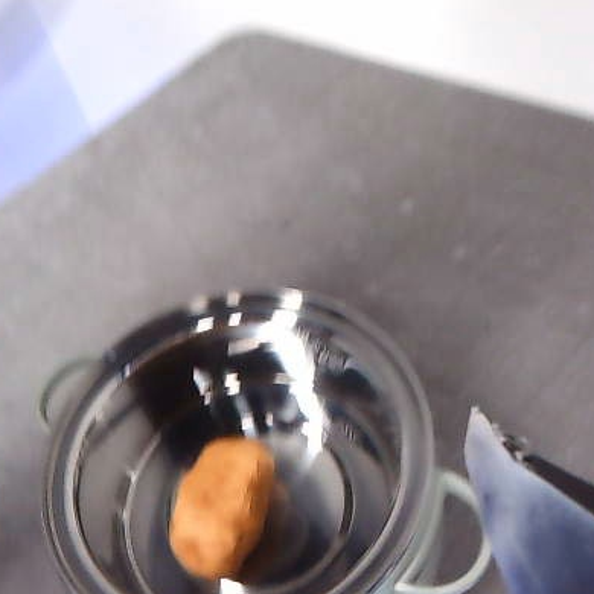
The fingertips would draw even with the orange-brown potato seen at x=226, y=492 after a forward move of 24.0 cm.
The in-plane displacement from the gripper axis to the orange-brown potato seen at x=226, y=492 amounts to 0.6 cm left and 18.6 cm down.
